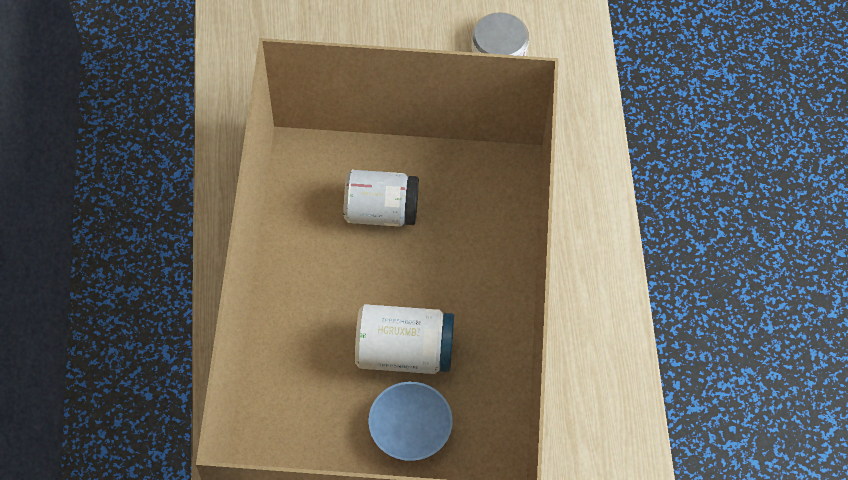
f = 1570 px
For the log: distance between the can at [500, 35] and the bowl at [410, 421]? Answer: 61 cm
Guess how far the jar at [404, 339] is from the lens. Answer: 205 cm
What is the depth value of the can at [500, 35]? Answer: 233 cm
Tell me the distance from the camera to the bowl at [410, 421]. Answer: 208 cm
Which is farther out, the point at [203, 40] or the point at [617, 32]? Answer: the point at [617, 32]
